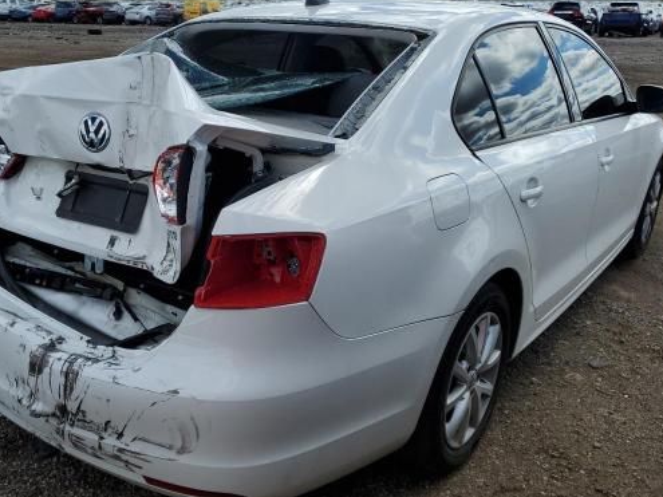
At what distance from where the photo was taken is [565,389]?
3618mm

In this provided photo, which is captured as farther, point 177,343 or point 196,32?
point 196,32

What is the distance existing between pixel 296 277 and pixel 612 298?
318cm

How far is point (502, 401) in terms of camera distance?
3.50m

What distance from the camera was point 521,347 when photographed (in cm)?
331

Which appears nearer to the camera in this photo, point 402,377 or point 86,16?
point 402,377

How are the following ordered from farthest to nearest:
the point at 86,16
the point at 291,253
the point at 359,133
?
the point at 86,16
the point at 359,133
the point at 291,253

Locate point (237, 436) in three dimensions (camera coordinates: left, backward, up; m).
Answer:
(0.24, -2.03, -0.48)

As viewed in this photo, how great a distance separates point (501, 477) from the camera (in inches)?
115

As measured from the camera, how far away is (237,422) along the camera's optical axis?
2015 millimetres

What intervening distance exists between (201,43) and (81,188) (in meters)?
1.37

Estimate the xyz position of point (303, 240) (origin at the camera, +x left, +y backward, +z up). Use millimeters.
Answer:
(74, -2063, 21)

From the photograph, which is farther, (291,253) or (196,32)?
(196,32)

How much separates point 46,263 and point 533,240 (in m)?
1.81

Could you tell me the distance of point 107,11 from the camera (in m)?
50.1

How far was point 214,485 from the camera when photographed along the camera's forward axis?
2.08 metres

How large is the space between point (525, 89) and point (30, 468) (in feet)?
8.11

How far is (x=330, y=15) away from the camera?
3.29m

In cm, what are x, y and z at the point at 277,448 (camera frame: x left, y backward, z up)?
(14, -209, -53)

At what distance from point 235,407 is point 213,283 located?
33cm

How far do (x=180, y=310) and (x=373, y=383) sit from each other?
61 cm

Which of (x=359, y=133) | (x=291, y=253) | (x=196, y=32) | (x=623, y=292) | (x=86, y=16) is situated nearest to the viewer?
(x=291, y=253)

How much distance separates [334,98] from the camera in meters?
3.01
